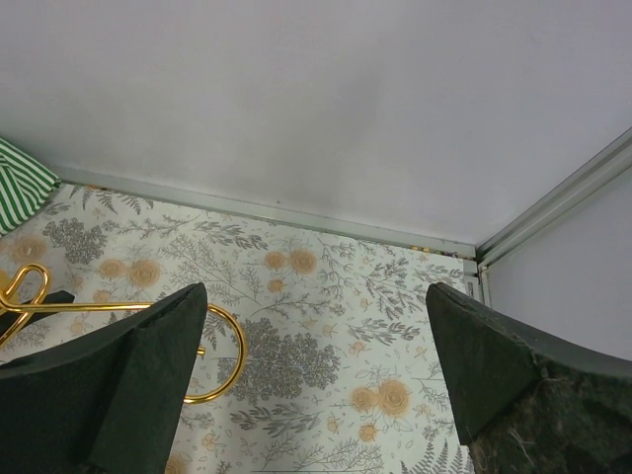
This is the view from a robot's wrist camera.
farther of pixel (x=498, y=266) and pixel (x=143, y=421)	pixel (x=498, y=266)
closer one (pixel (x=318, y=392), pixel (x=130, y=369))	pixel (x=130, y=369)
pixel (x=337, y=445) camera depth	46.0 cm
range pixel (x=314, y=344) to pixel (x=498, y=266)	34.1 cm
